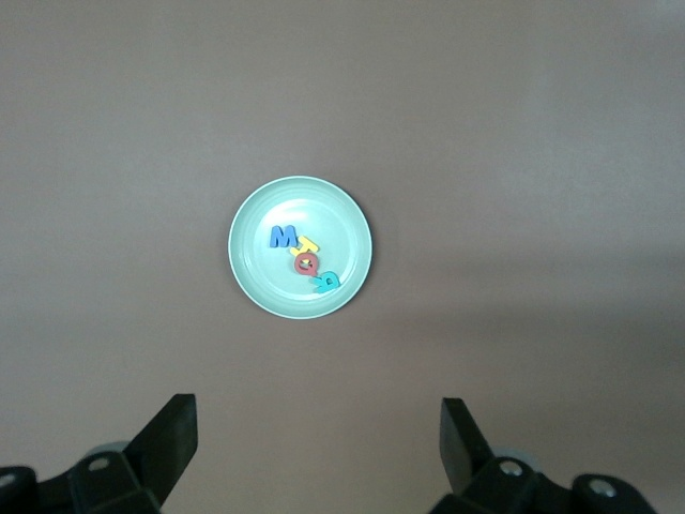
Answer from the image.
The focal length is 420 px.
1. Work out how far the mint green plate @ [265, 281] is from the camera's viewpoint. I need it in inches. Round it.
24 inches
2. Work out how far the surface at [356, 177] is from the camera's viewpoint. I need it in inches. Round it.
23 inches
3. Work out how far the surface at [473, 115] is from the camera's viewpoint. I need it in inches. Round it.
23 inches
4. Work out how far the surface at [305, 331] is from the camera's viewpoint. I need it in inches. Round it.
24 inches
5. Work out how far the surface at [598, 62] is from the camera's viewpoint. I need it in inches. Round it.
22 inches
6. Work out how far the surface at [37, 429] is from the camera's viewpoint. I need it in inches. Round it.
25 inches
